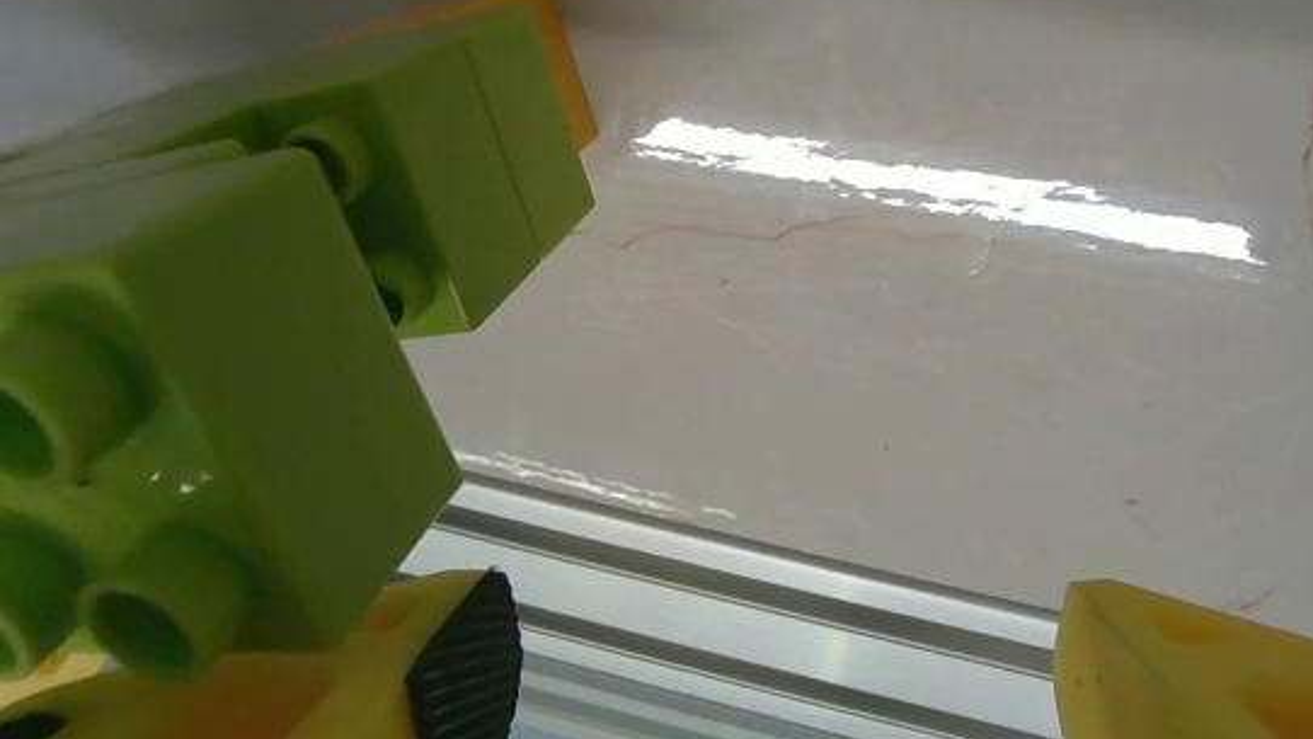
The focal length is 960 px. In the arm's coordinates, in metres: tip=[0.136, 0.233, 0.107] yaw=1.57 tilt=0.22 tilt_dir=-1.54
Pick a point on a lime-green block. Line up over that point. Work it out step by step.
Lime-green block: pixel (228, 463)
Spot straight below the gripper: (894, 229)
Offset right in the picture ≈ -0.035 m
Offset up in the picture ≈ 0.031 m (measured parallel to the ground, though from here the point appears below the landing spot)
Picture right, in the arm's axes = (cos(yaw), sin(yaw)) = (cos(1.57), sin(1.57)) = (0.001, 1.000)
Picture up, in the arm's axes = (-sin(yaw), cos(yaw)) = (-1.000, 0.001)
Move = offset right × picture right + offset up × picture up = -0.035 × (0.001, 1.000) + 0.031 × (-1.000, 0.001) = (-0.031, -0.035) m
Goal = tip + move = (0.136, 0.233) + (-0.031, -0.035) = (0.105, 0.198) m
Length of the move = √((-0.031)² + (-0.035)²) = 0.047 m
Lined up before the move (within 0.02 m)? 0.047 ≥ 0.02, so no
